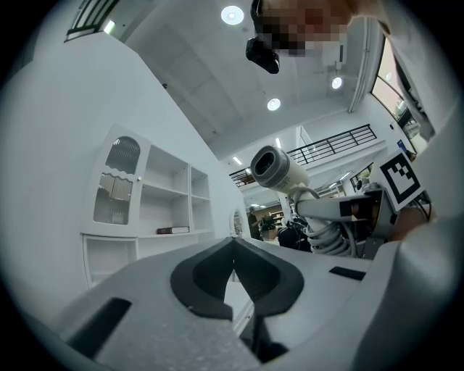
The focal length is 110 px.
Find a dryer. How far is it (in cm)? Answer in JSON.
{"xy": [275, 167], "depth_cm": 16.0}
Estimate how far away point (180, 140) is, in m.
1.32
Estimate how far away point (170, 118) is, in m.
1.22
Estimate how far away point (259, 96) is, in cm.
365.6
